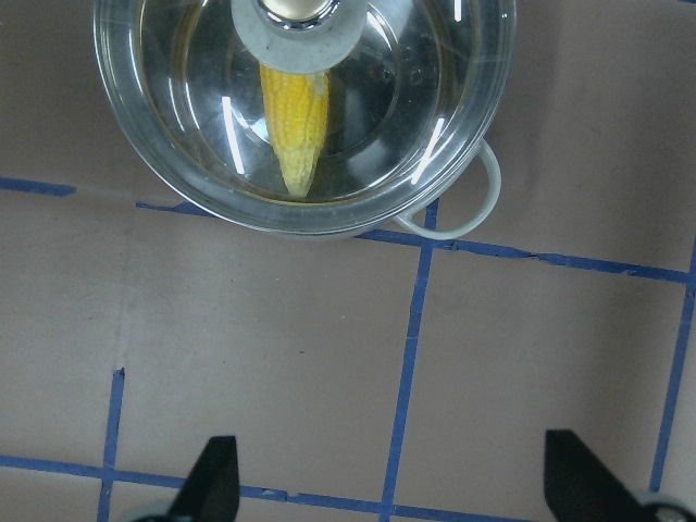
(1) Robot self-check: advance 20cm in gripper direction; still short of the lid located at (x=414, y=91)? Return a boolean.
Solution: True
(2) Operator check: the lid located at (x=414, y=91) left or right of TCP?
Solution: Right
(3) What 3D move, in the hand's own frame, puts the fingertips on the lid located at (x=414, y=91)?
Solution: Right by 3.6cm, up by 16.0cm, forward by 24.2cm
